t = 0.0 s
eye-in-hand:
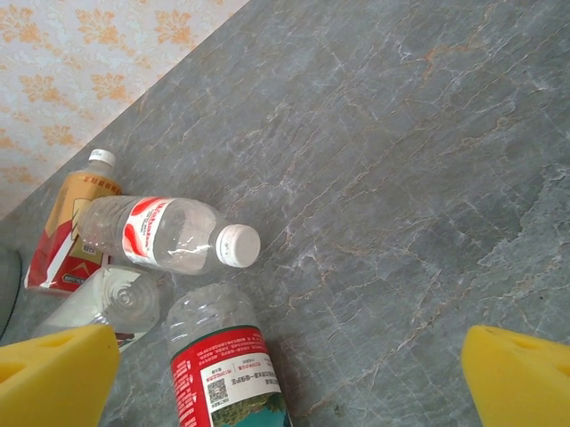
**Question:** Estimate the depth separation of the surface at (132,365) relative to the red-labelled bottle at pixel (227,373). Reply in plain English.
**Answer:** It's 0.127 m deeper.

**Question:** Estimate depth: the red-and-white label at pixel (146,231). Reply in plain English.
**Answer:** About 0.285 m from the camera.

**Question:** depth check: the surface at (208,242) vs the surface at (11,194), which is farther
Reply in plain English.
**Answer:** The surface at (11,194) is more distant.

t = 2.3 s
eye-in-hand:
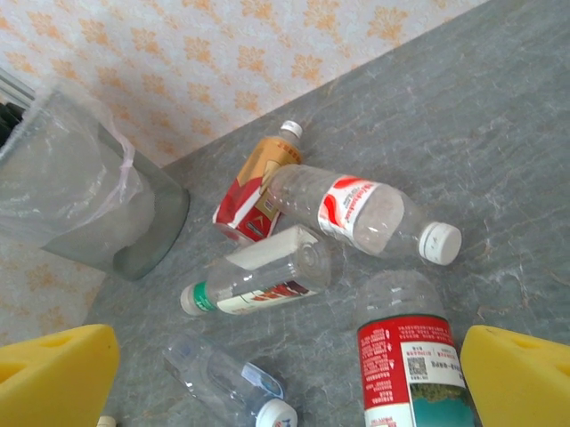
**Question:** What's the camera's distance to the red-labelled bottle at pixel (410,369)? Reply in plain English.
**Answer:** The camera is 0.213 m from the red-labelled bottle at pixel (410,369).

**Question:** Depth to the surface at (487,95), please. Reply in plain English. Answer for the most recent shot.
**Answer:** Approximately 0.358 m.

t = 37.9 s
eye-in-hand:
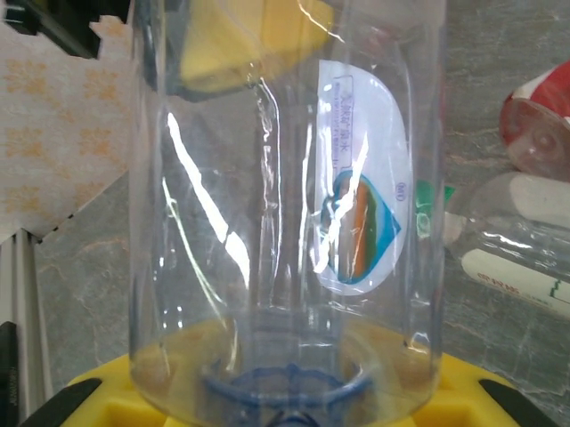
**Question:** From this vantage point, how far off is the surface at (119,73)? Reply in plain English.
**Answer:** Depth: 0.543 m.

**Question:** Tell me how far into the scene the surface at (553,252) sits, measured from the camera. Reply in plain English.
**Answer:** 0.163 m, roughly.

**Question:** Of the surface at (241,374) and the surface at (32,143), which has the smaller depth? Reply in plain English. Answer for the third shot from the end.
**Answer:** The surface at (241,374), it seems.

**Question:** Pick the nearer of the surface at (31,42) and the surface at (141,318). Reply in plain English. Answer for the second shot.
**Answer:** The surface at (141,318) sits closer.

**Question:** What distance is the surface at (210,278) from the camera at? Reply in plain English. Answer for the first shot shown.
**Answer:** 0.311 m from the camera.

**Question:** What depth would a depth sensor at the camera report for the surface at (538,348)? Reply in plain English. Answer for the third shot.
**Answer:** That's 0.190 m.

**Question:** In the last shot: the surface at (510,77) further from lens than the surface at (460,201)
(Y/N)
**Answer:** Y.

